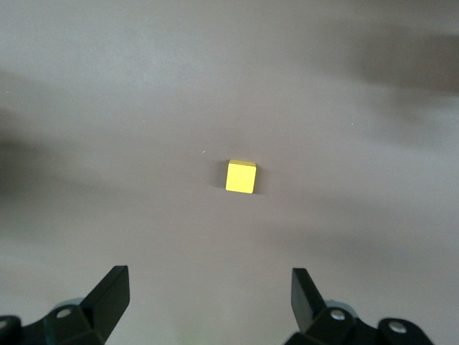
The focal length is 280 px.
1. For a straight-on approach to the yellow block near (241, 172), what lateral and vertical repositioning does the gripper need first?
Lining the jaws up with the yellow block near (241, 172) requires a translation of 3.2 centimeters to the right and 2.3 centimeters up.
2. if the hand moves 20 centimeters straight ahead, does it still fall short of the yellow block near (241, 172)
yes
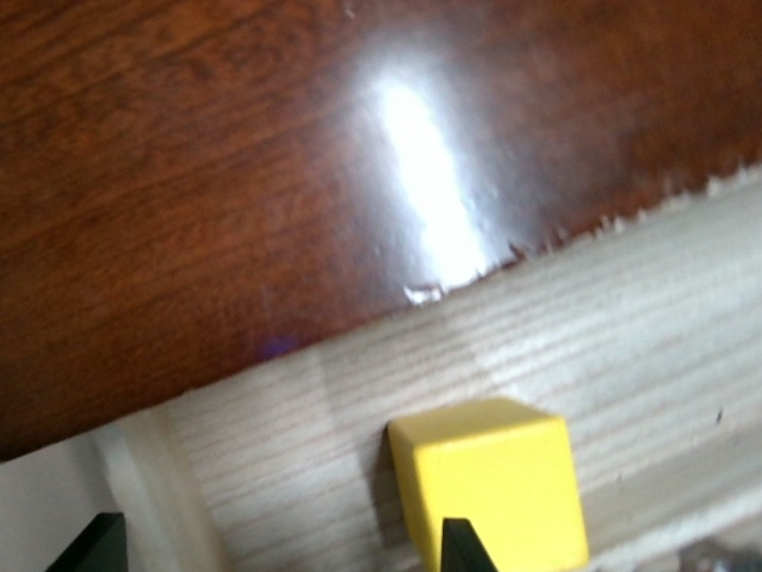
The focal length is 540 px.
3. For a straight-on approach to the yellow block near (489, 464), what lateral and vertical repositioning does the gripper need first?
Lining the jaws up with the yellow block near (489, 464) requires a translation of 6.3 centimeters to the right and 1.8 centimeters up.
